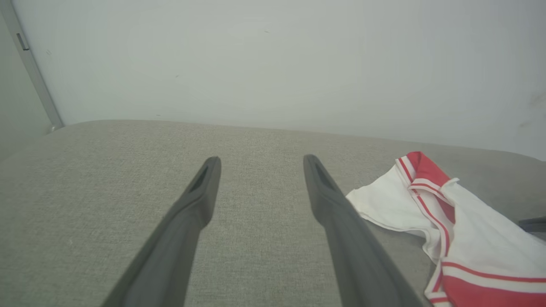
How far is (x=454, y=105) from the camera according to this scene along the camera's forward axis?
0.58 m

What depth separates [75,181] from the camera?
0.24 meters

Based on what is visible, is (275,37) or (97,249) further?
(275,37)

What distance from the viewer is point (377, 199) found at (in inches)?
10.12

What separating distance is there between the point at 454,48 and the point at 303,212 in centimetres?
58.1

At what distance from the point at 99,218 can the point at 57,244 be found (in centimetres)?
3.6

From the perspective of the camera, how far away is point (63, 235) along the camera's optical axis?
0.18 metres

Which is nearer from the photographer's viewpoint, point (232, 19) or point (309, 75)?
point (232, 19)

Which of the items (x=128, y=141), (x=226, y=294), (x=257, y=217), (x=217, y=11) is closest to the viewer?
(x=226, y=294)

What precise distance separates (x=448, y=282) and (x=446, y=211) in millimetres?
92

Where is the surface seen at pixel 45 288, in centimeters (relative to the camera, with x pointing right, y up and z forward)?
(-17.2, -10.7, 14.6)

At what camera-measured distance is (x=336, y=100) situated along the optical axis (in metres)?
0.55

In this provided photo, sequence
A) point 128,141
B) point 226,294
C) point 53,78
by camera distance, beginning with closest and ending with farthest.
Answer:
point 226,294 < point 128,141 < point 53,78

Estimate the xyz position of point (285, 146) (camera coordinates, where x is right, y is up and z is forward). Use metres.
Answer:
(0.022, 0.002, 0.349)

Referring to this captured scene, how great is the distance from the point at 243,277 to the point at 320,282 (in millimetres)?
64

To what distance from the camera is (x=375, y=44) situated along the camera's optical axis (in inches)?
19.07

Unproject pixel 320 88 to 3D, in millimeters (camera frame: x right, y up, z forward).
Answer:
(123, 150, 535)

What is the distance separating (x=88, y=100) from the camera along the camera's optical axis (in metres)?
0.53

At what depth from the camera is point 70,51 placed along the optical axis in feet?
1.53

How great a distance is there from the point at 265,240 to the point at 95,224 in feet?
0.53

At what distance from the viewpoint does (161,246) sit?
0.06 meters

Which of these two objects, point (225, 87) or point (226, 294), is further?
point (225, 87)

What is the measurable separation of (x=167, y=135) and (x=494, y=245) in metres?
0.43
